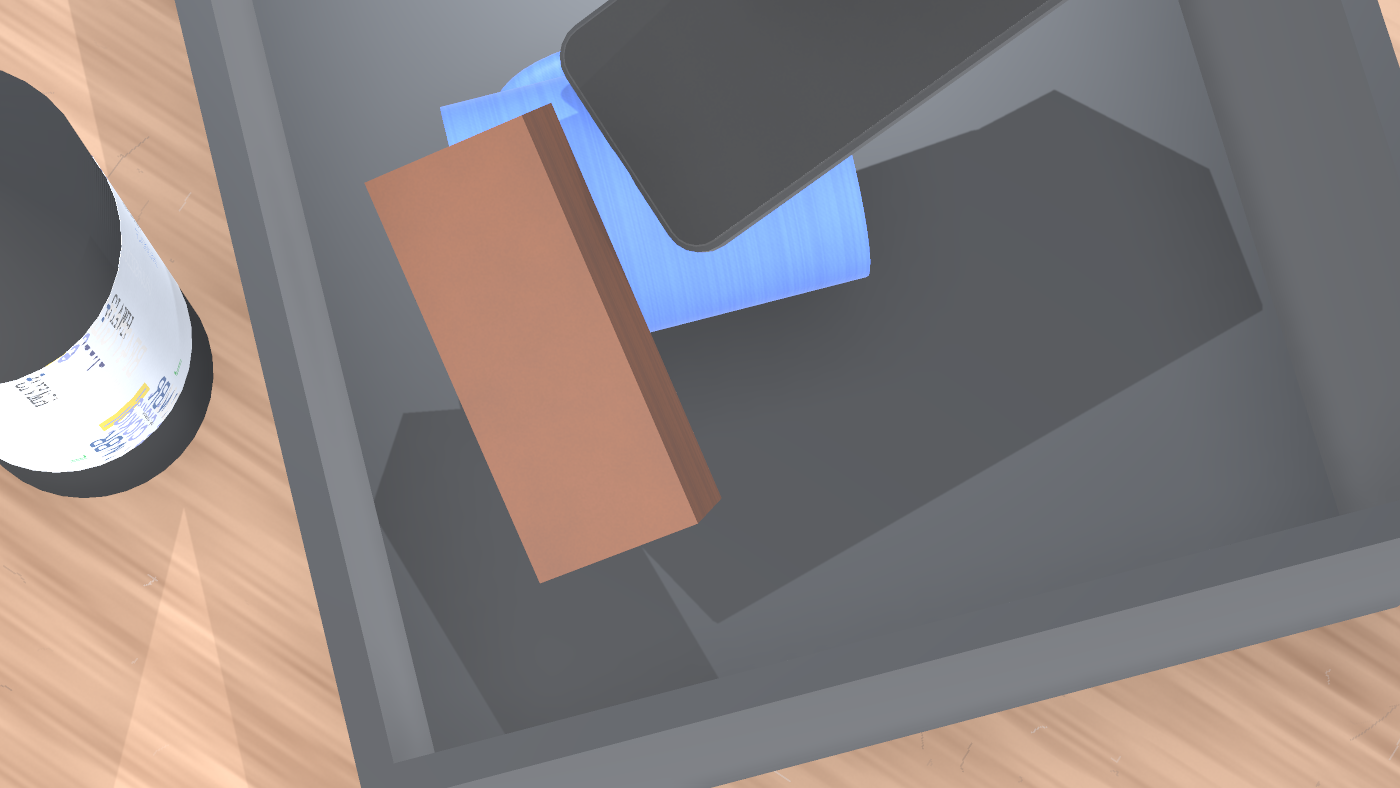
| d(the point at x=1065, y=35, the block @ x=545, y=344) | 226 mm. |
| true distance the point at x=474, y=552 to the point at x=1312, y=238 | 265 mm. |
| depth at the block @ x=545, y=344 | 846 mm. |
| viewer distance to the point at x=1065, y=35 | 975 mm. |
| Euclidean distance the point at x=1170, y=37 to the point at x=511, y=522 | 256 mm. |
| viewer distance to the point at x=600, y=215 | 877 mm. |
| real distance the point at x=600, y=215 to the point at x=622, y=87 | 37 mm. |
